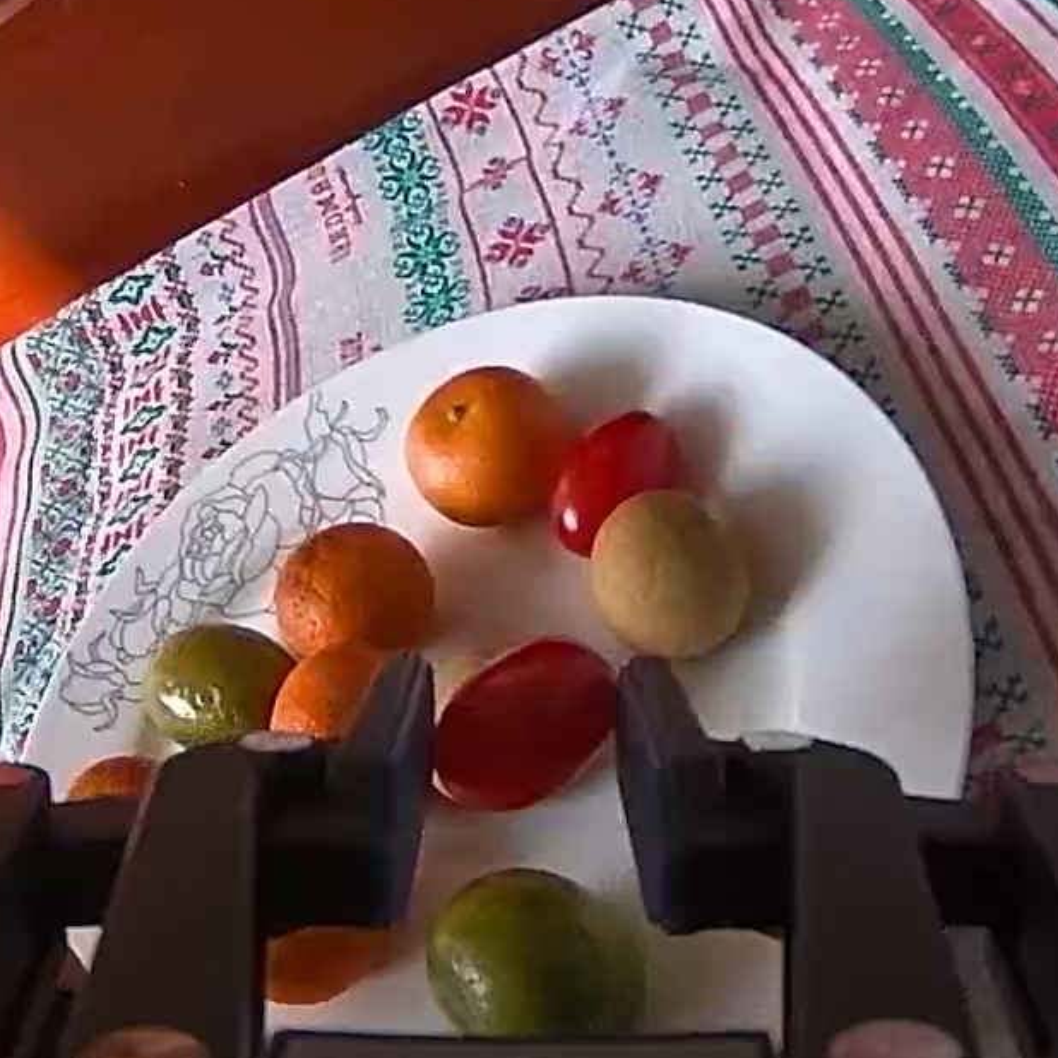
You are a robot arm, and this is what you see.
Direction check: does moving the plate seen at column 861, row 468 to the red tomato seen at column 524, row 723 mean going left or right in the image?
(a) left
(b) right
(a)

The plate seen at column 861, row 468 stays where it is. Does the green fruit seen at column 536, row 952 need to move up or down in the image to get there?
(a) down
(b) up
(b)

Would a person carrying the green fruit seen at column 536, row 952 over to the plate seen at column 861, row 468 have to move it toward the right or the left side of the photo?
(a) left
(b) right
(b)

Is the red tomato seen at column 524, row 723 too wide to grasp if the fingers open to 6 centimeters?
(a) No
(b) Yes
(a)

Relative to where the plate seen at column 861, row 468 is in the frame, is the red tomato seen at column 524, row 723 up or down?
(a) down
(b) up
(a)

